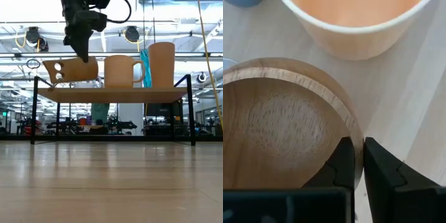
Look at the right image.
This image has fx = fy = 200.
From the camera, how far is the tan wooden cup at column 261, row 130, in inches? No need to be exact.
5 in.
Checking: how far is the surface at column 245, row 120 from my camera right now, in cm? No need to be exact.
13 cm.
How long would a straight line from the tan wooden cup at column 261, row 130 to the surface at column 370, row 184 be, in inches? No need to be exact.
3 in.
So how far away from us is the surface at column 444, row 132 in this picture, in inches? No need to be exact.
12 in.
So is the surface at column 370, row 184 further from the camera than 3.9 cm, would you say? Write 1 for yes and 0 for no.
1
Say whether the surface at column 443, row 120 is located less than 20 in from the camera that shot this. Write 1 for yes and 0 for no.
1
